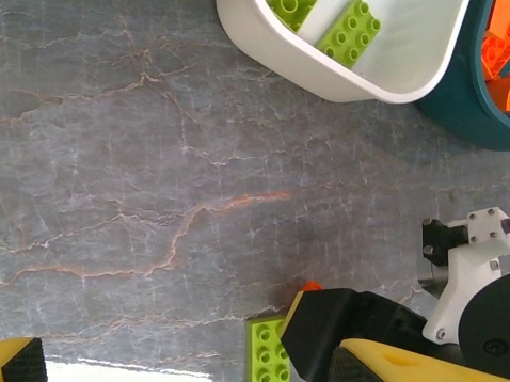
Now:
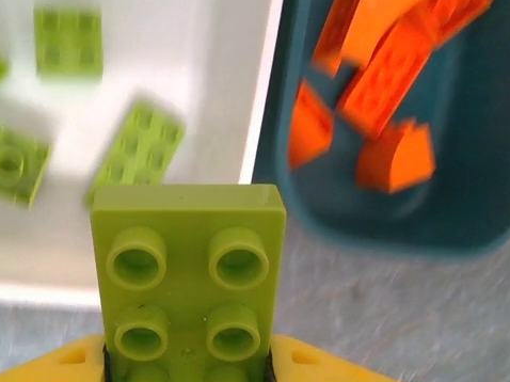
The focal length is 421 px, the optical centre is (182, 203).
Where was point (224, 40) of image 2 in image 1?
out of view
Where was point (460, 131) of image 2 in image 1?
out of view
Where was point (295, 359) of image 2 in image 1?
on the gripper
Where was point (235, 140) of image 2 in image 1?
[436, 26]
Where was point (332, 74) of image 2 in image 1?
hidden
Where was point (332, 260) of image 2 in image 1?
[440, 165]
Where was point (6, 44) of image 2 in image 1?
out of view
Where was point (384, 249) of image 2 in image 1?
out of view
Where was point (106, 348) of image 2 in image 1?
on the gripper
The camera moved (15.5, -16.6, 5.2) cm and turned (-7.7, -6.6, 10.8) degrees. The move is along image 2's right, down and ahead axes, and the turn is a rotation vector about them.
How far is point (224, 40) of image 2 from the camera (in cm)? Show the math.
Same point in image 1: out of view, so can't triangulate
Depth by eye ≈ 23.6 cm
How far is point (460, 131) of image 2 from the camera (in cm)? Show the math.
Same point in image 1: out of view, so can't triangulate
Depth by eye ≈ 27.5 cm
